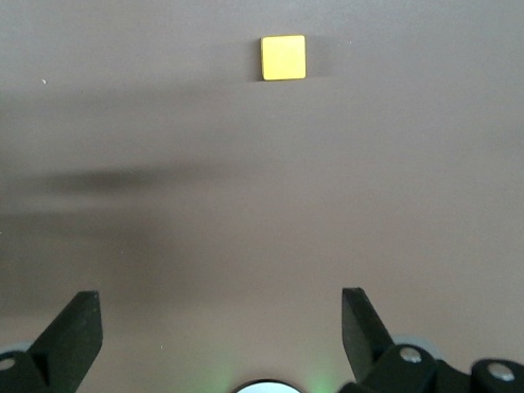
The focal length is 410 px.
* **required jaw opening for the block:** 50 millimeters
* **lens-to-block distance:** 482 millimeters
